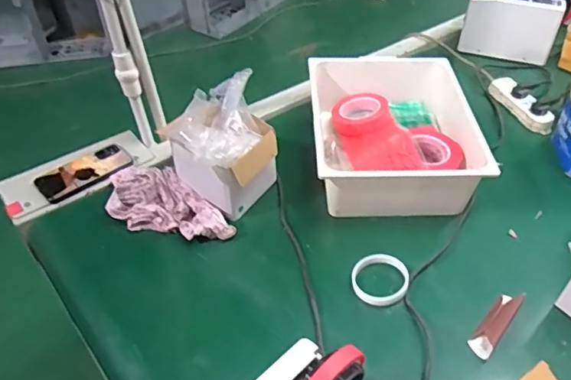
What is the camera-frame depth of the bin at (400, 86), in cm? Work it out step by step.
Opposite edges: (316, 164), (498, 164)
Real size across the line of sight ≈ 33.9 cm
Size in the image = 498 − 316 = 182 px
Focal length ≈ 510 px
Distance from the camera = focal length × real size / size in the image = 510 × 33.9 / 182 = 95.0 cm
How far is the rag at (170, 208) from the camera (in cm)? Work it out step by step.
Opposite edges: (104, 206), (236, 229)
Real size across the line of sight ≈ 22.4 cm
Size in the image = √((236 − 104)² + (229 − 206)²) = 134 px
Distance from the camera = focal length × real size / size in the image = 510 × 22.4 / 134 = 85.3 cm
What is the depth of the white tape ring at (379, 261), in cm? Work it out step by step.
Opposite edges: (350, 278), (410, 278)
Real size across the line of sight ≈ 9.0 cm
Size in the image = 410 − 350 = 60 px
Distance from the camera = focal length × real size / size in the image = 510 × 9.0 / 60 = 76.5 cm
